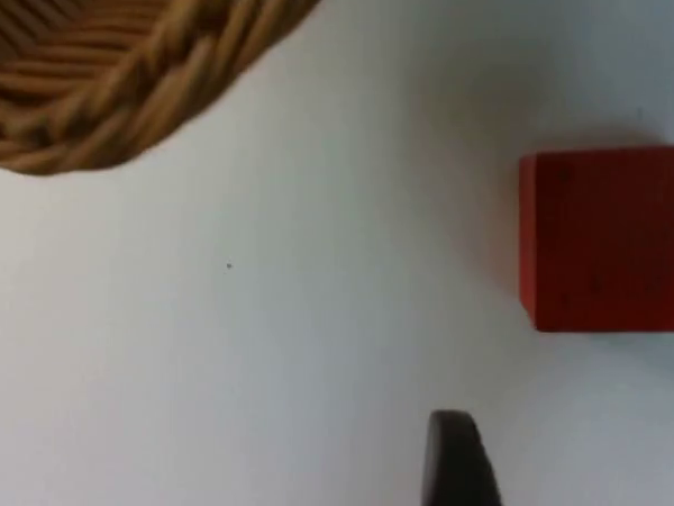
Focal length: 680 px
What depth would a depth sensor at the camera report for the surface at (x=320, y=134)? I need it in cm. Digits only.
23.8
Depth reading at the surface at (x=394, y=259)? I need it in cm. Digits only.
23.7
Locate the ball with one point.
ball not visible
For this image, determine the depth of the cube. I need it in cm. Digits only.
17.6
